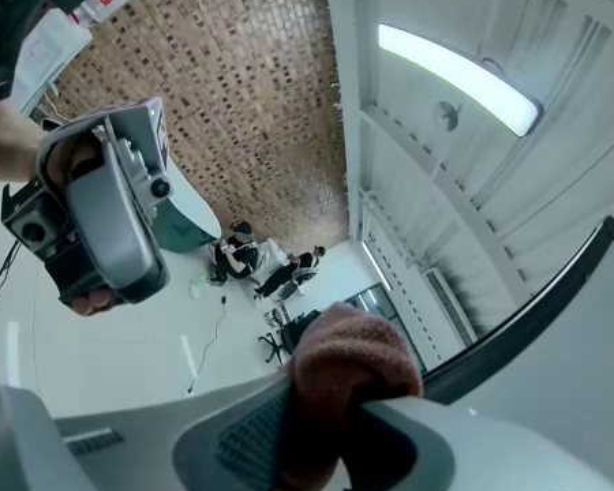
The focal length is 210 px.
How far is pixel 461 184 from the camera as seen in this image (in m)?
1.57

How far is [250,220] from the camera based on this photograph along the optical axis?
3.13 meters

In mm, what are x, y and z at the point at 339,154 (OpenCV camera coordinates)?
(430, -1256, 2769)

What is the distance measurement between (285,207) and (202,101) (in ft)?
6.32

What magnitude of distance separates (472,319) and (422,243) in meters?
1.24

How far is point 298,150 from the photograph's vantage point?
2.45 meters

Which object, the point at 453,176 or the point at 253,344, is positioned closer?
the point at 453,176

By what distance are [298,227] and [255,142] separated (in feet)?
6.31

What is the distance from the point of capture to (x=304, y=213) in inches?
141.61

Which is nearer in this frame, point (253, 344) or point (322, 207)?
point (253, 344)

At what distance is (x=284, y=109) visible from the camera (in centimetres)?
193.5

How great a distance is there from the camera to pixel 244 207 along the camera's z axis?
2.87 metres

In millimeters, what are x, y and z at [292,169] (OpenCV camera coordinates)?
(-189, -993, 2679)

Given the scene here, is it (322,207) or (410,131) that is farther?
(322,207)

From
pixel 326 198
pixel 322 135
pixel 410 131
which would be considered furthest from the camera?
pixel 326 198

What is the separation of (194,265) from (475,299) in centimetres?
338.8

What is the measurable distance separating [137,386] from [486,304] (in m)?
3.15

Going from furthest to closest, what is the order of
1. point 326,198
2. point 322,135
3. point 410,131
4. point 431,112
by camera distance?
point 326,198 → point 322,135 → point 410,131 → point 431,112

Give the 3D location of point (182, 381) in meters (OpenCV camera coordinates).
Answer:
(-0.955, 0.985, 1.219)

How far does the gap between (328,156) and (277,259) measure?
6.522ft

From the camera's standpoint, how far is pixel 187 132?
1.70 metres

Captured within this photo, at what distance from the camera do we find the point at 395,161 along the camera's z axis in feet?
7.99

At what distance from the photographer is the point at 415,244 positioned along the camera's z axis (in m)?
2.91
